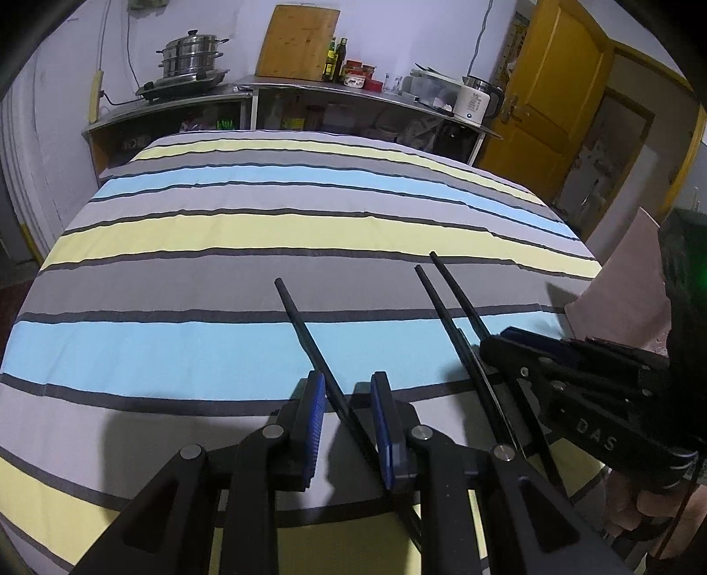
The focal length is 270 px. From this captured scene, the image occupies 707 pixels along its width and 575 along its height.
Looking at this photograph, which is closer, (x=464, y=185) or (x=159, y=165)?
(x=159, y=165)

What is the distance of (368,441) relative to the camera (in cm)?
10.9

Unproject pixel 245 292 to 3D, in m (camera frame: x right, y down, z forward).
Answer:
(-0.063, 0.002, 0.150)

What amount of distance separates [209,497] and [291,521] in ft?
0.15

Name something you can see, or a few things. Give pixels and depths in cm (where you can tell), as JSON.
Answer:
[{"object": "white kettle", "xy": [475, 103], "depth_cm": 91.2}, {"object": "yellow door", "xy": [557, 74]}, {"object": "black chopstick", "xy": [301, 328], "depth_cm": 14.2}, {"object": "pink holder", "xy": [628, 283]}, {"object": "striped cloth", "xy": [219, 230], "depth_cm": 18.1}, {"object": "wooden board", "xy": [298, 41]}]

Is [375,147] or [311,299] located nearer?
[311,299]

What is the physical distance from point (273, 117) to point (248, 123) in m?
0.30

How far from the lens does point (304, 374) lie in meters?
0.12

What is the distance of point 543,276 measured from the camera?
0.24 meters

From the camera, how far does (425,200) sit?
27.9 cm

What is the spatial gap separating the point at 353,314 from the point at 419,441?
0.09 meters

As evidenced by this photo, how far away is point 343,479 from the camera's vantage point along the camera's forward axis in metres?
0.10

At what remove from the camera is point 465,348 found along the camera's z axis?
0.506ft

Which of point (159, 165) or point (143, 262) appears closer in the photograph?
point (143, 262)

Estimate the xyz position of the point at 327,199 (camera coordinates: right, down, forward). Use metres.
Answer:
(-0.023, -0.080, 0.237)

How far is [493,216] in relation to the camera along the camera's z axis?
12.16 inches

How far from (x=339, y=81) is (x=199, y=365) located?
1.44 m

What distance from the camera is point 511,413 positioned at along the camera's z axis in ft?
0.42
